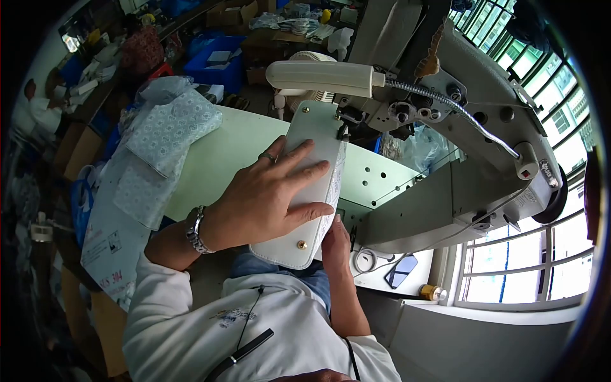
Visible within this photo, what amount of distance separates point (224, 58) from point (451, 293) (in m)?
2.615

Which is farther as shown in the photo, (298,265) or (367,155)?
(367,155)

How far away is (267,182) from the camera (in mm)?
214

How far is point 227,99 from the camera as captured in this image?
4.599 ft

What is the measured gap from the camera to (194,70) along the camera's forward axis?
1410 mm

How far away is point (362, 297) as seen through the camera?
105.0 cm

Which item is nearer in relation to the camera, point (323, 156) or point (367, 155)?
point (323, 156)

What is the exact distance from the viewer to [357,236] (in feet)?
2.333

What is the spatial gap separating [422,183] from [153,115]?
0.990 m

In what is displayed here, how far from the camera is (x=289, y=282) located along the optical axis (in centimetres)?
58.5

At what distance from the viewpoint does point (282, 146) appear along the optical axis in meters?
0.280

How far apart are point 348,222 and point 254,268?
38.6cm

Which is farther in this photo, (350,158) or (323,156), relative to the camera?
(350,158)

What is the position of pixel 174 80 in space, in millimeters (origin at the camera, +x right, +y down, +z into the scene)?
(-694, -633, 767)

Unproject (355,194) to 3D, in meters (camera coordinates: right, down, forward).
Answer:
(0.217, -0.007, 0.775)

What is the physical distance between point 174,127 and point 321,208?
2.211ft

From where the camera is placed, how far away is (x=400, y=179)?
2.659 feet

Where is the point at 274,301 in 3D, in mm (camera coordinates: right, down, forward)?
(-62, 241, 402)

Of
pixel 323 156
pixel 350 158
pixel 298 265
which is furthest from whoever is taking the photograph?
pixel 350 158

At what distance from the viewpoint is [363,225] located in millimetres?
719

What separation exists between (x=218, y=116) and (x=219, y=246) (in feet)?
2.198

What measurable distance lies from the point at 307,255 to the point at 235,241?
9.5 centimetres

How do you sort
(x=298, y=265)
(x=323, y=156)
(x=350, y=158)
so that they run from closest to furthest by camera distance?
(x=298, y=265), (x=323, y=156), (x=350, y=158)
